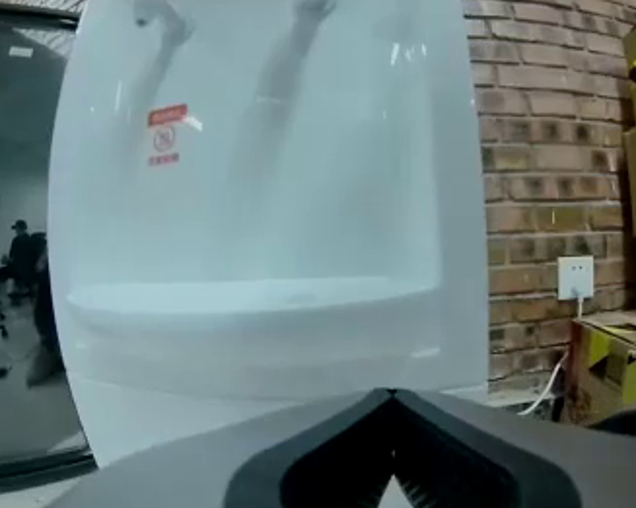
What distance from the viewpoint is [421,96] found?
0.463 feet

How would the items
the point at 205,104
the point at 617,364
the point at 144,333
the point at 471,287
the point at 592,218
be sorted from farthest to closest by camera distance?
1. the point at 592,218
2. the point at 617,364
3. the point at 205,104
4. the point at 144,333
5. the point at 471,287

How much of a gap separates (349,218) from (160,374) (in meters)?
0.14

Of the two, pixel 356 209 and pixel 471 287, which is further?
pixel 356 209

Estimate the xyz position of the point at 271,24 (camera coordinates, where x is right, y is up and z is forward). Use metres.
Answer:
(-0.040, 0.161, 0.179)

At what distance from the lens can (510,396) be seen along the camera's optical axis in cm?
48.9

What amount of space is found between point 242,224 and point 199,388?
0.10m

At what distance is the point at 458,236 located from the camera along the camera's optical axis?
13.3cm

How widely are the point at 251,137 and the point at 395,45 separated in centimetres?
10.9

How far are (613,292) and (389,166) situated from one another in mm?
645

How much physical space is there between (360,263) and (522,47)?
2.153 feet

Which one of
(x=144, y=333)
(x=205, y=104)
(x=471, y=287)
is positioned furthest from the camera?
(x=205, y=104)

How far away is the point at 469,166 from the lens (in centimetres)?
13.1

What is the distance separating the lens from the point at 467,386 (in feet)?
0.44

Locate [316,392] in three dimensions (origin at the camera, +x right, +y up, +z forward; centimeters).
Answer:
(-0.3, -7.4, 15.1)

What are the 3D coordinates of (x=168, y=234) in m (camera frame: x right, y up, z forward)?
(-0.102, 0.013, 0.197)

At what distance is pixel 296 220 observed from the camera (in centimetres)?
17.7

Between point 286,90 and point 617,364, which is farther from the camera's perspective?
point 617,364

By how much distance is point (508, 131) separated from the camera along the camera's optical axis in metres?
0.47

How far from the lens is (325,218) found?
0.17 m

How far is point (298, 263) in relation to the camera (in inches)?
6.98

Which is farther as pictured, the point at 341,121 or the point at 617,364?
the point at 617,364

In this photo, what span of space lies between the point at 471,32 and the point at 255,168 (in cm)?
61.3
